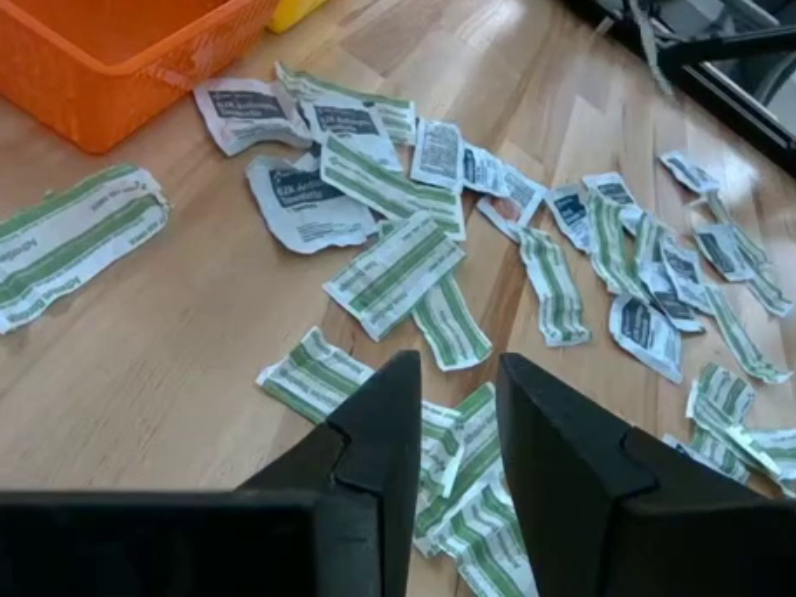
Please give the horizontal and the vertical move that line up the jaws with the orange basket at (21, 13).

Just 0.136 meters to the left and 0.077 meters up.

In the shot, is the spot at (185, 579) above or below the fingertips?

The spot at (185, 579) appears below the fingertips in the shot.

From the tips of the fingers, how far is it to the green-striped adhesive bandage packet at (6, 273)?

roughly 0.171 meters

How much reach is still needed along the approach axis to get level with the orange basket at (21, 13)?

0.104 meters forward.

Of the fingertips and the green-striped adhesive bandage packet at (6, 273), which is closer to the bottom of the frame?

The fingertips are nearer the bottom of the frame than the green-striped adhesive bandage packet at (6, 273).

